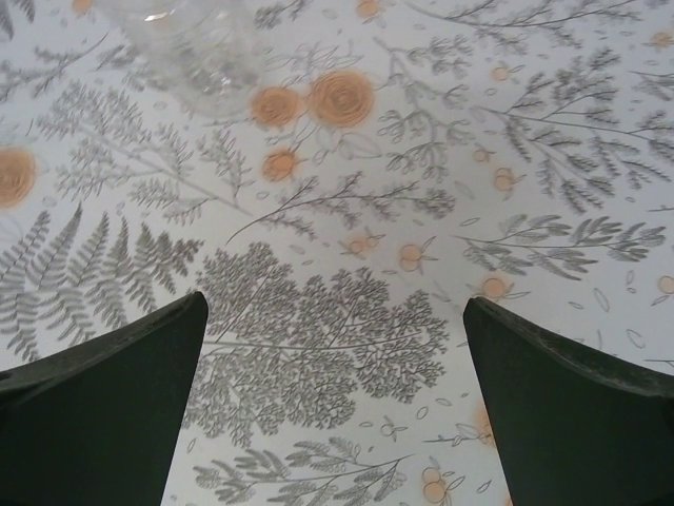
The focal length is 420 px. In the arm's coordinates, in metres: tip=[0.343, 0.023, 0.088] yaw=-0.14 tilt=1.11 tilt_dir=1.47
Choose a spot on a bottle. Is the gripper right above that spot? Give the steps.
Bottle: pixel (197, 44)
Spot straight below the gripper: (348, 320)
Gap right in the image ≈ -0.097 m
Gap up in the image ≈ 0.177 m
Image right, in the arm's axes = (cos(yaw), sin(yaw)) = (cos(-0.14), sin(-0.14)) = (0.990, -0.140)
Image up, in the arm's axes = (-sin(yaw), cos(yaw)) = (0.140, 0.990)
Move = gap right × image right + gap up × image up = -0.097 × (0.990, -0.140) + 0.177 × (0.140, 0.990) = (-0.071, 0.189) m
New position = tip + move = (0.343, 0.023) + (-0.071, 0.189) = (0.272, 0.212) m
Distance to move = √((-0.071)² + 0.189²) = 0.202 m
Lined up (within 0.02 m)? 0.202 ≥ 0.02, so no
